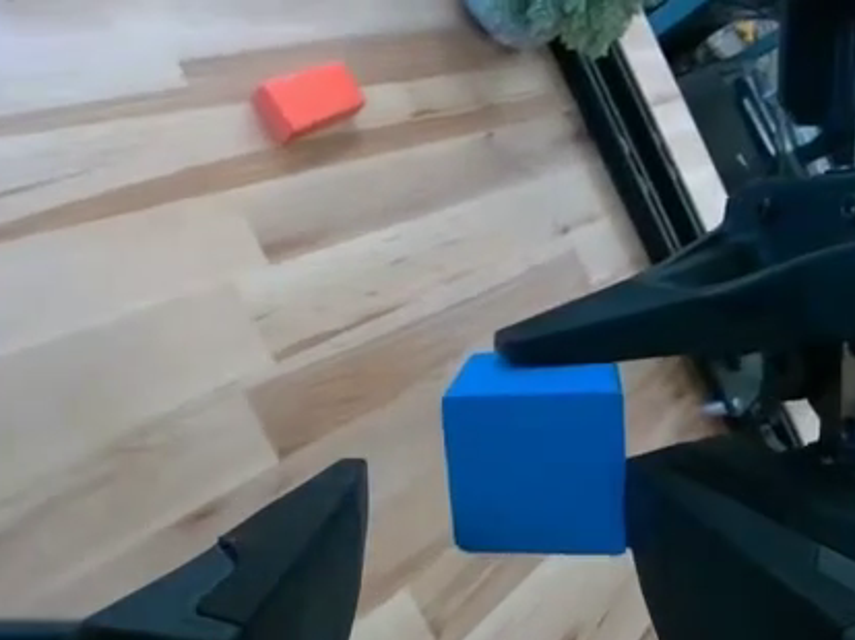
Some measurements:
For an observer opposite the camera and looking at it, does the blue block @ (533,420) appear to the left of the orange cube @ (304,100)? Answer: yes
If the image were spun half a turn in its own plane, would the orange cube @ (304,100) lie to the left or right of the blue block @ (533,420)? Answer: right
Assuming they are the same real size, which would fill more of this camera's frame, the blue block @ (533,420) or the orange cube @ (304,100)? Answer: the blue block
